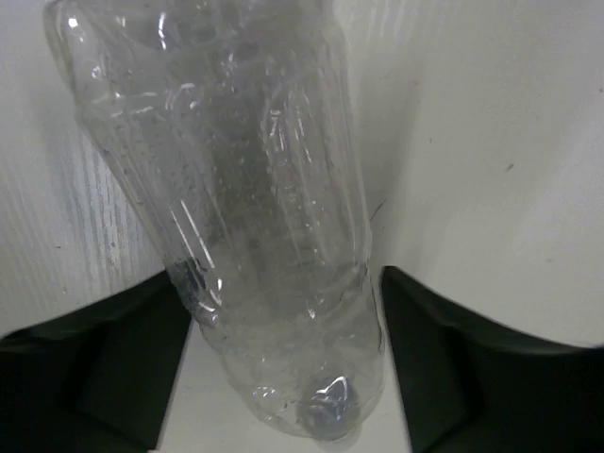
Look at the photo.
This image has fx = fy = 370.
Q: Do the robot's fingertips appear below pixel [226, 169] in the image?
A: Yes.
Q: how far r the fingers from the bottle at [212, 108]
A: My estimate: 6.7 centimetres.
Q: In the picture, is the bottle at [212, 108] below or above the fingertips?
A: In the picture, the bottle at [212, 108] is above the fingertips.
